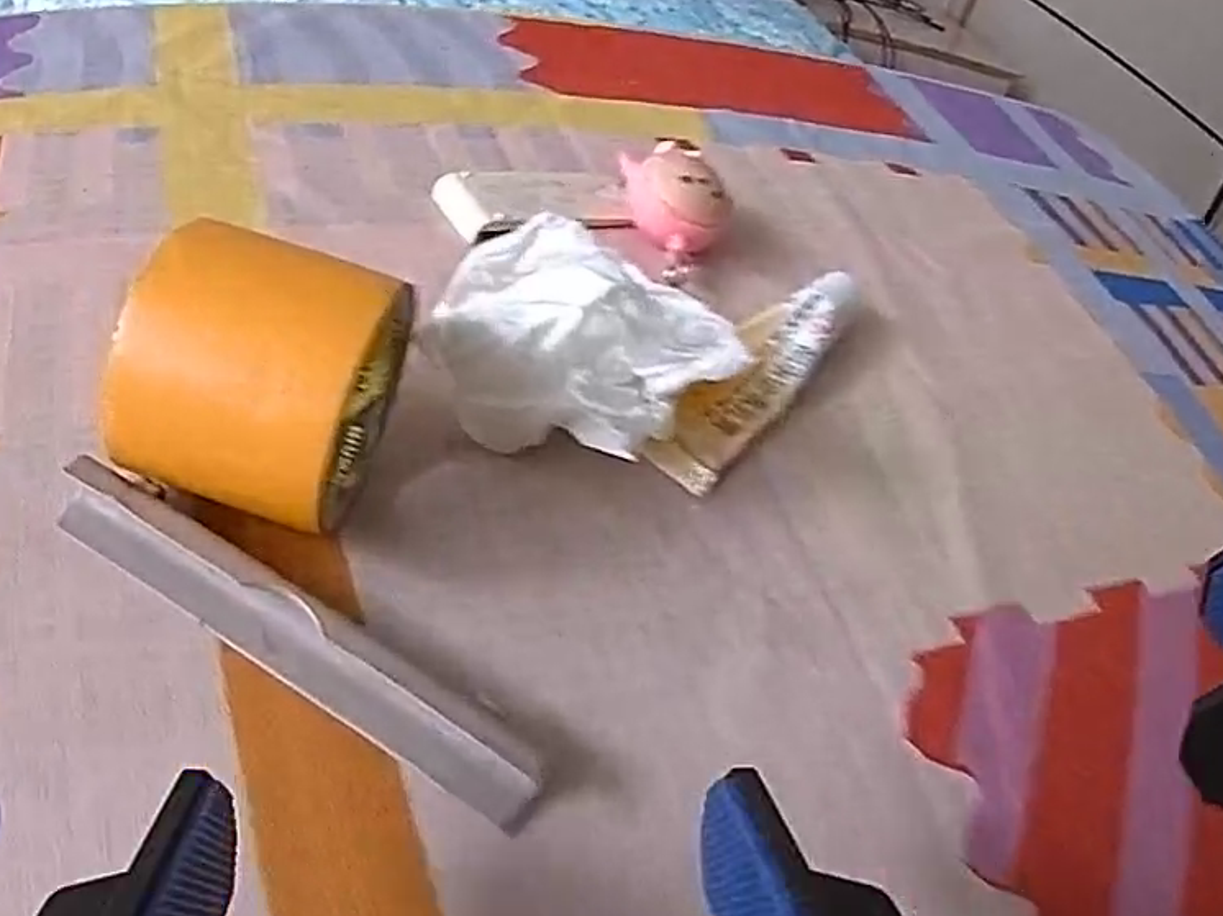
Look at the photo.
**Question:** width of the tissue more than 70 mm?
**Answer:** No.

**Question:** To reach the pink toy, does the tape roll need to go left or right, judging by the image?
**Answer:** Right.

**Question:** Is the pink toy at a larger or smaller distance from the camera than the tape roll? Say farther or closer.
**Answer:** Farther.

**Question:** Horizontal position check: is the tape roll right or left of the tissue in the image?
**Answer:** Left.

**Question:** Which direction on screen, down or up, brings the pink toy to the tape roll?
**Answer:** Down.

